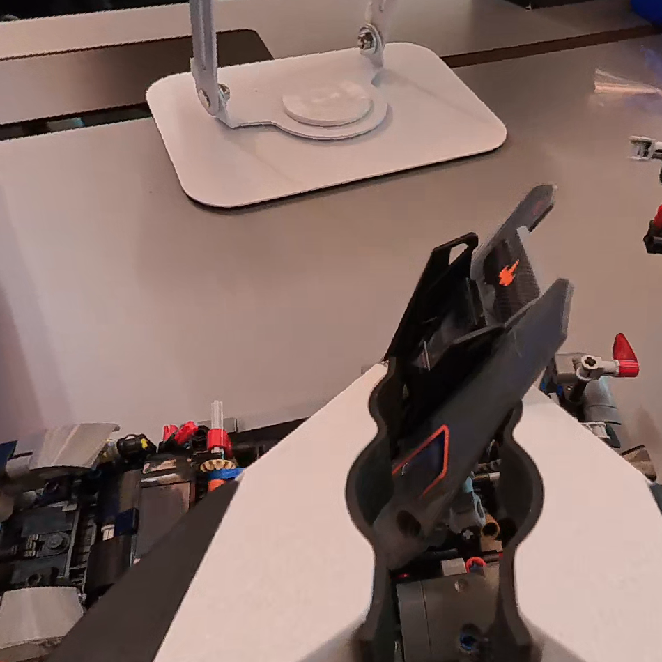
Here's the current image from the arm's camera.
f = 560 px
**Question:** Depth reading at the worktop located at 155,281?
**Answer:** 34.1 centimeters from the camera.

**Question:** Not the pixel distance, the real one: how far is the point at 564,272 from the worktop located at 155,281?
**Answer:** 22.9 centimeters

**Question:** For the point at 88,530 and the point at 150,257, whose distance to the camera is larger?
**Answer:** It would be the point at 150,257.

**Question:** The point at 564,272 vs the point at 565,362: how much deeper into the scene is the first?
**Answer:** About 9.3 centimeters further away.

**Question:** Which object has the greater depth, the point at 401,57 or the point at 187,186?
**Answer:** The point at 401,57, by depth.

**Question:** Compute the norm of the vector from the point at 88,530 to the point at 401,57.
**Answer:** Approximately 43.7 centimeters.

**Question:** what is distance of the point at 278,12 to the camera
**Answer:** About 57.5 centimeters.

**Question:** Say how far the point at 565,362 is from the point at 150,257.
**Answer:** I'd say 23.9 centimeters.

